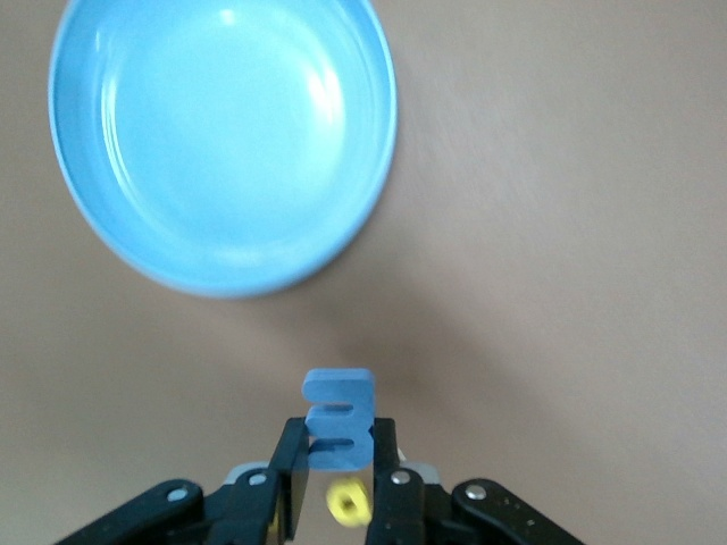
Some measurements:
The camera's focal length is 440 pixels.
Query: I'd like the distance from the camera to the blue plate near x=220, y=137. [centimetres] Round it. Return JSON.
Result: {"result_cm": 25}
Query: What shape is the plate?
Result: Round
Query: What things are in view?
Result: A blue plate, a blue wavy piece, a yellow piece and a black gripper.
Query: Work out how far the blue plate near x=220, y=137 is from point x=39, y=328. [centimetres] Round it. Return JSON.
Result: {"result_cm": 19}
Query: Is the gap between the camera and point x=39, y=328 smaller than 74 cm? Return JSON.
Result: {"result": true}
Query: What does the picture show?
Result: A black gripper holds a small blue wavy piece near a blue plate on a plain beige-grey surface, with a small yellow piece by its jaws.
